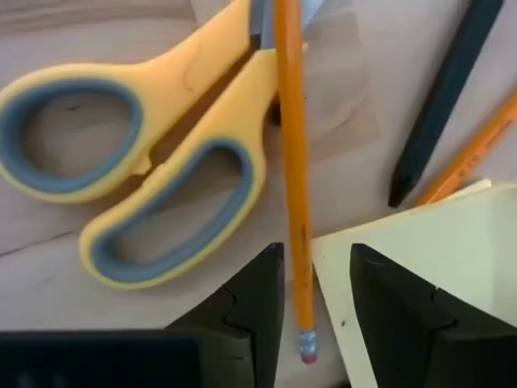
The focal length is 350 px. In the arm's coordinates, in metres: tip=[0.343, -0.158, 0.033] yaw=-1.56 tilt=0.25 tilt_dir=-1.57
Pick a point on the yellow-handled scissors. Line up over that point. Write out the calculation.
Yellow-handled scissors: pixel (124, 162)
Going straight down, the gripper lands at: (304, 233)
Error right in the picture ≈ -0.057 m
Error up in the picture ≈ 0.029 m
Picture right, in the arm's axes = (cos(yaw), sin(yaw)) = (cos(-1.56), sin(-1.56)) = (0.011, -1.000)
Picture up, in the arm's axes = (-sin(yaw), cos(yaw)) = (1.000, 0.011)
Move = error right × picture right + error up × picture up = -0.057 × (0.011, -1.000) + 0.029 × (1.000, 0.011) = (0.028, 0.057) m
Goal = tip + move = (0.343, -0.158) + (0.028, 0.057) = (0.371, -0.101) m
Distance to move = √(0.028² + 0.057²) = 0.064 m
Lined up to begin with (within 0.02 m)? 0.064 ≥ 0.02, so no
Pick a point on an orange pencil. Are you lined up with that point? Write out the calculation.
Orange pencil: pixel (293, 162)
Going straight down, the gripper lands at: (304, 233)
Error right in the picture ≈ -0.004 m
Error up in the picture ≈ 0.027 m
Picture right, in the arm's axes = (cos(yaw), sin(yaw)) = (cos(-1.56), sin(-1.56)) = (0.011, -1.000)
Picture up, in the arm's axes = (-sin(yaw), cos(yaw)) = (1.000, 0.011)
Move = error right × picture right + error up × picture up = -0.004 × (0.011, -1.000) + 0.027 × (1.000, 0.011) = (0.027, 0.004) m
Goal = tip + move = (0.343, -0.158) + (0.027, 0.004) = (0.370, -0.154) m
Distance to move = √(0.027² + 0.004²) = 0.027 m
Lined up (within 0.02 m)? 0.027 ≥ 0.02, so no
